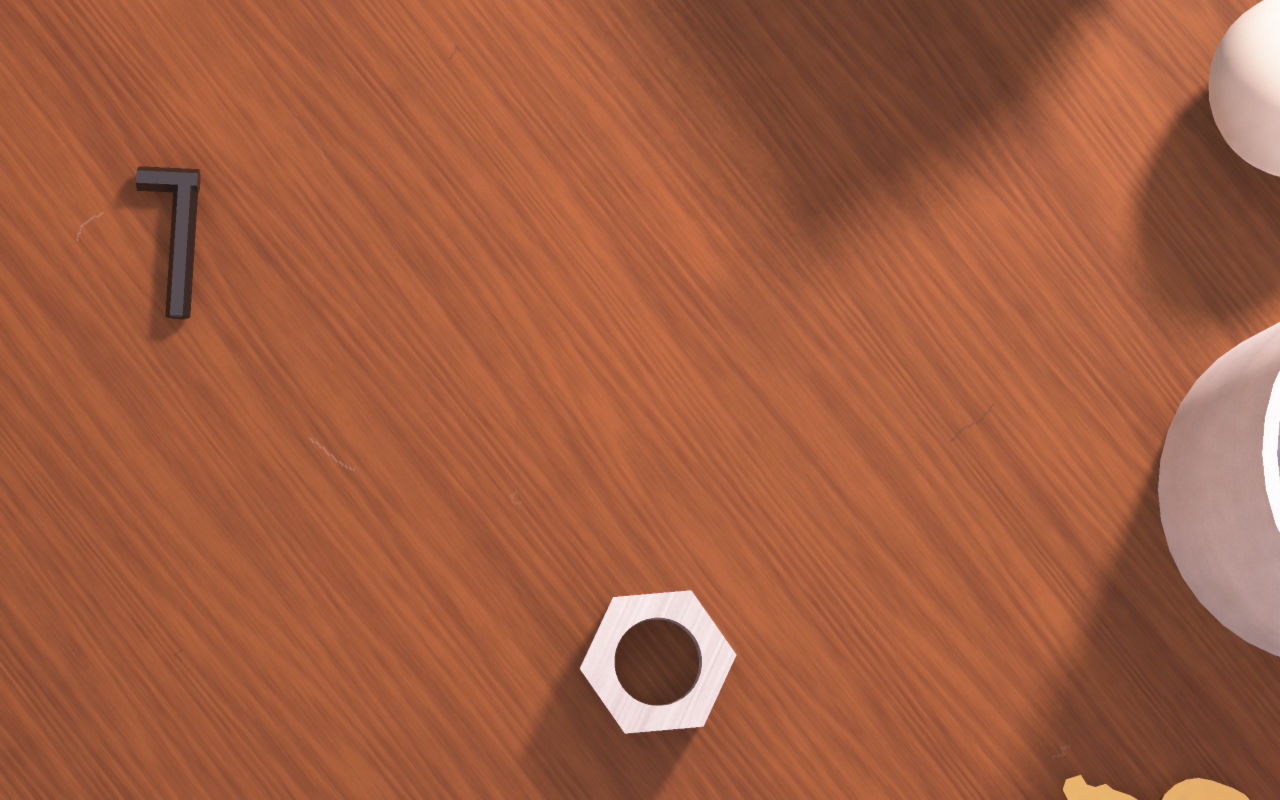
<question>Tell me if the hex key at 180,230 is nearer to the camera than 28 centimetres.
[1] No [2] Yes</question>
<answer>[1] No</answer>
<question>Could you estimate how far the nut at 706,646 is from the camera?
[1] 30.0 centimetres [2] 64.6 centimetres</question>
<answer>[2] 64.6 centimetres</answer>
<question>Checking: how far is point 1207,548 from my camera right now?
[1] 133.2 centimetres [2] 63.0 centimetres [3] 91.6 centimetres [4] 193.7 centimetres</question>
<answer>[2] 63.0 centimetres</answer>
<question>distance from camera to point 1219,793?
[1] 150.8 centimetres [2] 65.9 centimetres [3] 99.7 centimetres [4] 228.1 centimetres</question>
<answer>[2] 65.9 centimetres</answer>
